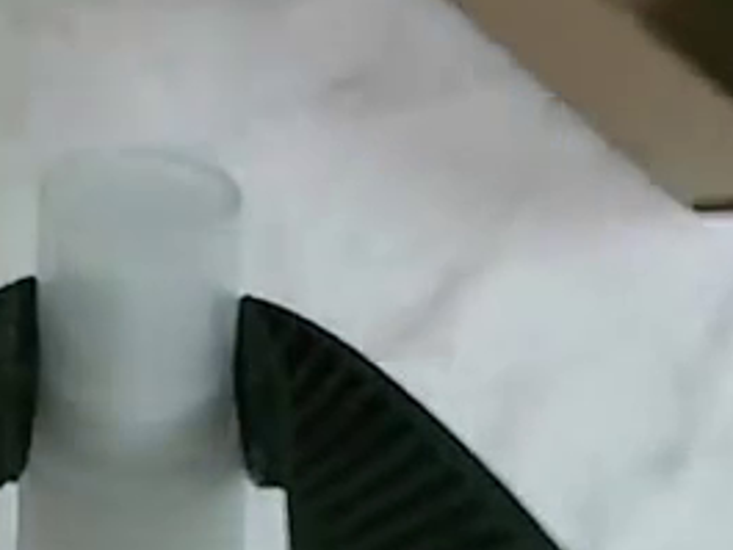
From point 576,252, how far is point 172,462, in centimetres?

Looks like 10.6 cm.

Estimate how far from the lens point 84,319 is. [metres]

Roughly 0.131 m.

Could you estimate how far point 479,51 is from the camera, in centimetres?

I'd say 21.8 cm.

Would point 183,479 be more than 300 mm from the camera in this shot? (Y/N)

N

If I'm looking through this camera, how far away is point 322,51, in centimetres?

Its depth is about 21.4 cm.

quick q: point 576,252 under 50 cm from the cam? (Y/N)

Y

